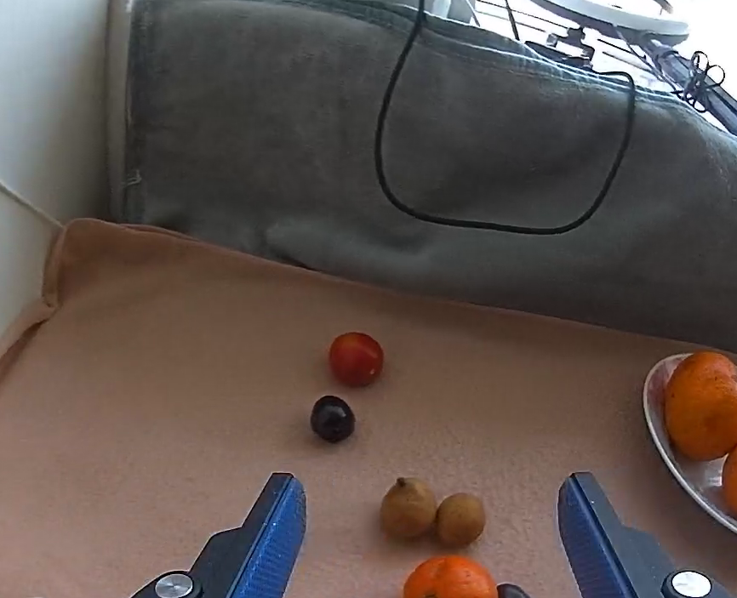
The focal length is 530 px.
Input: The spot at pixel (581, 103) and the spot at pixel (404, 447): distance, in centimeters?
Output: I get 23.9 centimeters.
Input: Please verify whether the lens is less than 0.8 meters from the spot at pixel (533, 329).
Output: yes
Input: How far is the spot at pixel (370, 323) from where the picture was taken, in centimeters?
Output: It's about 36.0 centimeters away.
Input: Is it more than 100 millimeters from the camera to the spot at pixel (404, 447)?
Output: yes
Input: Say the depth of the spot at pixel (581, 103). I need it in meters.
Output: That's 0.299 meters.
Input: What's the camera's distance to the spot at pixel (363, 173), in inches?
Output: Estimated at 13.3 inches.
